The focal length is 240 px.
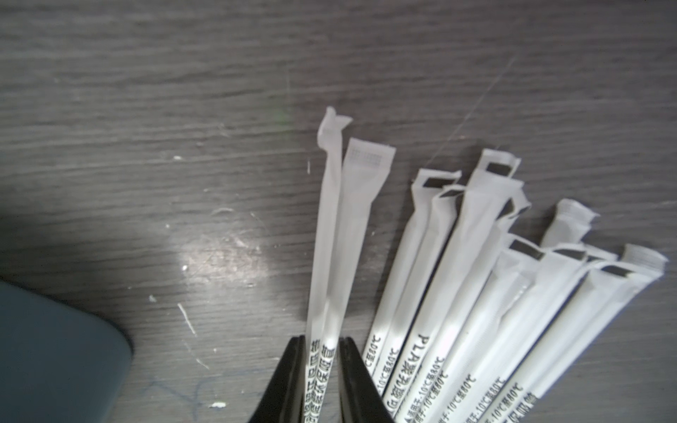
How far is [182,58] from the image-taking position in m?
0.067

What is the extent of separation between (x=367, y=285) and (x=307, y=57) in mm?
79

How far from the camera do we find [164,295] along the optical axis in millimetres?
98

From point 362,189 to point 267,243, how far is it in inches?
1.60

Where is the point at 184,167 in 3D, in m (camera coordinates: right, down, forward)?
(-0.048, -0.014, 0.079)

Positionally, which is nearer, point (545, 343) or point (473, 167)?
point (473, 167)

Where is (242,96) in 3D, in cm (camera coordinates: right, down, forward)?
(-2.6, -3.3, 7.1)

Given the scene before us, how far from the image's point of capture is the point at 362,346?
11.1 centimetres

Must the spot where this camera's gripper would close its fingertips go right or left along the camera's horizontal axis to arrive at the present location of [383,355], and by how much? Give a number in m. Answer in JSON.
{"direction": "right", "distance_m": 0.024}

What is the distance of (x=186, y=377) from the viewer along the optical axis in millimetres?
116

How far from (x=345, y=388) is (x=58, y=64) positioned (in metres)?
0.123

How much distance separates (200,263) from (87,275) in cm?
4.5

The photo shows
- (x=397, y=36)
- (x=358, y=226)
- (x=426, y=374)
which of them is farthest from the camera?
(x=426, y=374)

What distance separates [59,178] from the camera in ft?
0.258

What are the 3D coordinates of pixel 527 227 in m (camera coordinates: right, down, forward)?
(0.075, 0.005, 0.089)

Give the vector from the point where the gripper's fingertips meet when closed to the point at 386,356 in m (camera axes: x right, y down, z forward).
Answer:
(0.026, 0.010, 0.012)

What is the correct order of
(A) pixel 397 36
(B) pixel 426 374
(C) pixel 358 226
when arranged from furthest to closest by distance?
(B) pixel 426 374, (C) pixel 358 226, (A) pixel 397 36

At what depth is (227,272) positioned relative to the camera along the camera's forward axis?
0.310 feet

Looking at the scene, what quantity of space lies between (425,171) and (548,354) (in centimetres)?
10.2

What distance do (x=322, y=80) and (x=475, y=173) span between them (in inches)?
2.26

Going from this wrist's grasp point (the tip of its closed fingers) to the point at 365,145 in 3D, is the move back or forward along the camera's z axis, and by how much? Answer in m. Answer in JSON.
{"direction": "back", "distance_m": 0.018}

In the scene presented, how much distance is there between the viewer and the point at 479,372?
0.110 meters

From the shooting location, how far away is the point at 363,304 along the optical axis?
102 millimetres

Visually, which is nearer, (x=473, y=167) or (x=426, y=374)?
(x=473, y=167)

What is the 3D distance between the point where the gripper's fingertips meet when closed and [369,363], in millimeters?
28

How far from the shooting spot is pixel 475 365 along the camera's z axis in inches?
4.25
